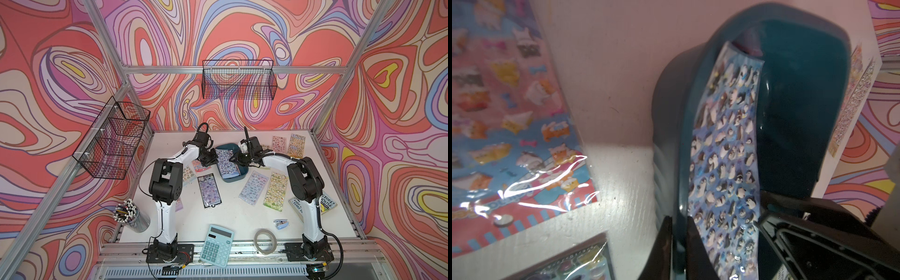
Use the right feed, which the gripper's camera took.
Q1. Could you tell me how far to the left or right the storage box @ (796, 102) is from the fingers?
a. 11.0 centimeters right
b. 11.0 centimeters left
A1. a

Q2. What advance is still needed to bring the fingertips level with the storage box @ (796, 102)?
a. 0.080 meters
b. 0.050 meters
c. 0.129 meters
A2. a

